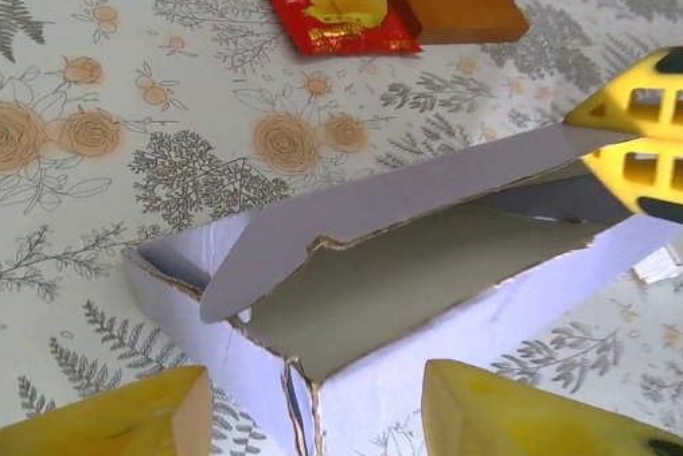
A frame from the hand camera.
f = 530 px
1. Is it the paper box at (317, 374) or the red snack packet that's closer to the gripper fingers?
The paper box.
